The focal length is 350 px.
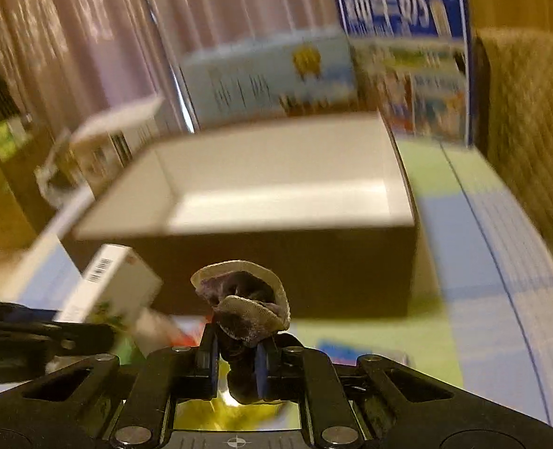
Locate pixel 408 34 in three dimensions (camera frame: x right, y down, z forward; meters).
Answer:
(0.218, -0.306, 0.481)

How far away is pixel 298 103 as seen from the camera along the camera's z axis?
565mm

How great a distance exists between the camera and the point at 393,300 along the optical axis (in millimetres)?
295

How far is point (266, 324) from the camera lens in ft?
0.33

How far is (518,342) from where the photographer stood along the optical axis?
255mm

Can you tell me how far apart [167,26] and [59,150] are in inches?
27.33

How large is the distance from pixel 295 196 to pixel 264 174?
0.06 metres

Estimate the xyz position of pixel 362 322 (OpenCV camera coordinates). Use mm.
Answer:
(83, 90, 317)

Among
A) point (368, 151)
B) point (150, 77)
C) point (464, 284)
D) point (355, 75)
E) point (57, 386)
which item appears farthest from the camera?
point (150, 77)

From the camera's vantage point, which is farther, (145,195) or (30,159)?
(30,159)

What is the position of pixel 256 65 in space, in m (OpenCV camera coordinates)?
(-0.026, -0.255, 0.525)

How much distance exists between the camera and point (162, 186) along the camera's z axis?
0.53m

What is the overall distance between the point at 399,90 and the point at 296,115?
0.739 ft

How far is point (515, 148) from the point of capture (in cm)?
58.7

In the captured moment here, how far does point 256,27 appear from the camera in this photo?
1.33 meters

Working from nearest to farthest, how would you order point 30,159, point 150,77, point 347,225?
point 347,225, point 30,159, point 150,77

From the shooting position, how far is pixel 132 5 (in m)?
1.22

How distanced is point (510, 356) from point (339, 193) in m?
0.31

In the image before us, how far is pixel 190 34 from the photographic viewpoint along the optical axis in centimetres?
134.0

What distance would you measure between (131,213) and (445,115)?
0.52 m

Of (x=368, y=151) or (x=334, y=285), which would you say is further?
(x=368, y=151)

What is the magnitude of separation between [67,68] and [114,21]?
36.1 cm
